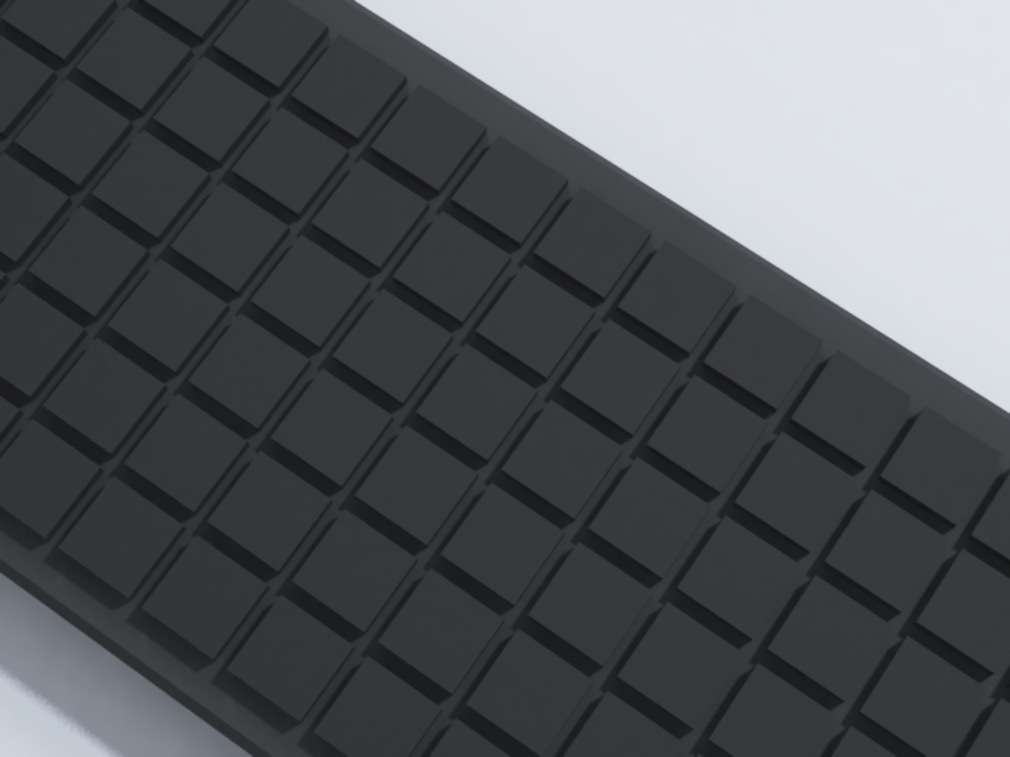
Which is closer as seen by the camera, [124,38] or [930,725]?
[930,725]

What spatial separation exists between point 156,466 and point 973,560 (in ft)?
0.485

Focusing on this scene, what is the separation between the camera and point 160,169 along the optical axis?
0.339 m

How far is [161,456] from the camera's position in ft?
1.058

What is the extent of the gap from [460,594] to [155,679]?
0.184ft

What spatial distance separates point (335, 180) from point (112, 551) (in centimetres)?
8.2

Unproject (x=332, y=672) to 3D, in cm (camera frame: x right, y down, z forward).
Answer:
(-3.0, 5.2, 31.1)

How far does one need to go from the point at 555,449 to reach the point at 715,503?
0.100 feet

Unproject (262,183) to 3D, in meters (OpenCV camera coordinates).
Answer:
(-0.046, -0.037, 0.338)

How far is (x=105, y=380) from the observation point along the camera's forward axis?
0.327m

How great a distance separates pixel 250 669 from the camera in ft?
1.021

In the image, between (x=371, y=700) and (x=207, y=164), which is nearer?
(x=371, y=700)

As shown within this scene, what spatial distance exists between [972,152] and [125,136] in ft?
0.551

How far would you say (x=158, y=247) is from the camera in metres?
0.337

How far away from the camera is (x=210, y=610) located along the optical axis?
31.4 centimetres

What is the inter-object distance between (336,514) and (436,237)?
56mm

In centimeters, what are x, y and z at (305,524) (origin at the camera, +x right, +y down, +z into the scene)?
(-3.6, 2.6, 31.9)

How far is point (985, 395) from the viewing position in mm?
342

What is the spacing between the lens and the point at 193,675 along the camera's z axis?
1.030ft

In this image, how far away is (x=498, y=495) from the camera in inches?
12.59

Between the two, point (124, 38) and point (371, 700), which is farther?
point (124, 38)
